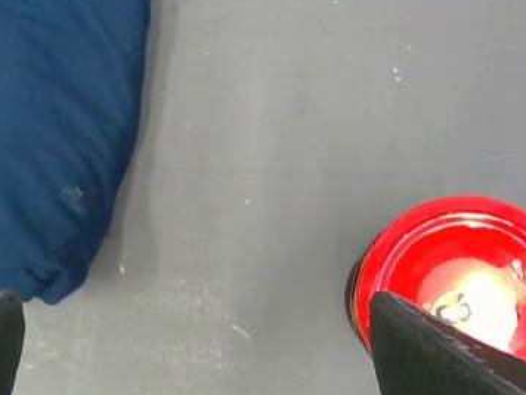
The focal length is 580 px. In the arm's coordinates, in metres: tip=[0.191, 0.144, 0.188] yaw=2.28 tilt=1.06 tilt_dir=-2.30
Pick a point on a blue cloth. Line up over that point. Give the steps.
Blue cloth: at (5, 42)
Where the gripper would land: (271, 317)
Error right in the image ≈ -0.146 m
Error up in the image ≈ 0.156 m
Image right, in the arm's axes = (cos(yaw), sin(yaw)) = (cos(2.28), sin(2.28)) = (-0.651, 0.759)
Image up, in the arm's axes = (-sin(yaw), cos(yaw)) = (-0.759, -0.651)
Move = error right * image right + error up * image up = -0.146 * (-0.651, 0.759) + 0.156 * (-0.759, -0.651) = (-0.023, -0.212) m
Target = tip + move = (0.191, 0.144) + (-0.023, -0.212) = (0.168, -0.068) m
Length of the move = sqrt((-0.023)^2 + (-0.212)^2) = 0.213 m
Already lined up (within 0.02 m)? 0.213 >= 0.02, so no
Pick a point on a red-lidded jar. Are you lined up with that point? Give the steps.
Red-lidded jar: at (470, 258)
Where the gripper would land: (271, 317)
Error right in the image ≈ 0.076 m
Error up in the image ≈ 0.014 m
Image right, in the arm's axes = (cos(yaw), sin(yaw)) = (cos(2.28), sin(2.28)) = (-0.651, 0.759)
Image up, in the arm's axes = (-sin(yaw), cos(yaw)) = (-0.759, -0.651)
Move = error right * image right + error up * image up = 0.076 * (-0.651, 0.759) + 0.014 * (-0.759, -0.651) = (-0.060, 0.049) m
Target = tip + move = (0.191, 0.144) + (-0.060, 0.049) = (0.131, 0.193) m
Length of the move = sqrt((-0.060)^2 + 0.049^2) = 0.077 m
Lined up (within 0.02 m)? 0.077 >= 0.02, so no
